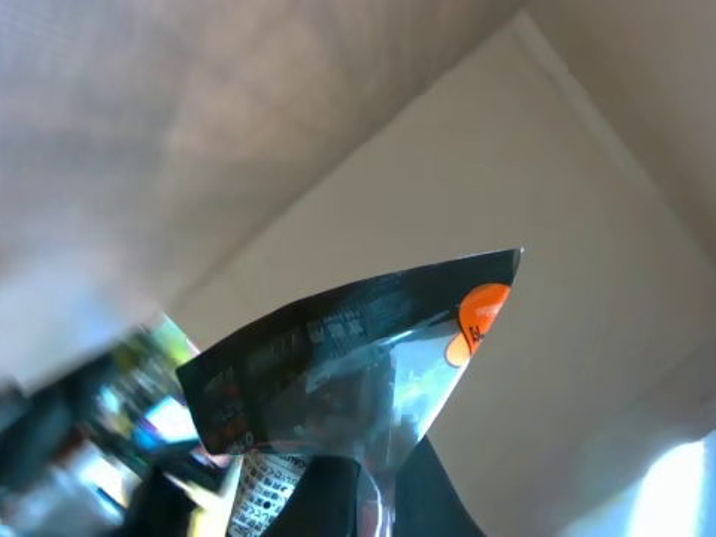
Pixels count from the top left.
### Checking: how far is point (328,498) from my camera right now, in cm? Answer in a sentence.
The camera sees point (328,498) at a depth of 6.5 cm.

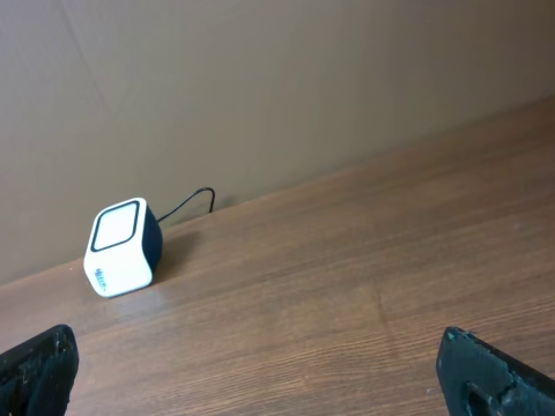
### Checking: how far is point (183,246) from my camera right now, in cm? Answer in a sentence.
The camera sees point (183,246) at a depth of 56.7 cm.

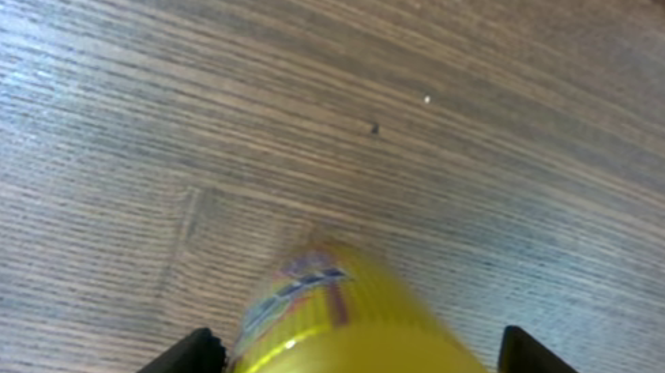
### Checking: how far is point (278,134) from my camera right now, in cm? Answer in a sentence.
The camera sees point (278,134) at a depth of 14.0 cm.

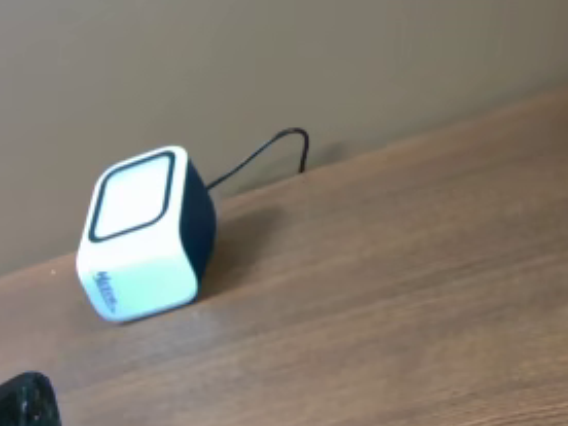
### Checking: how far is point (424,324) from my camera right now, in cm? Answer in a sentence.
The camera sees point (424,324) at a depth of 39.0 cm.

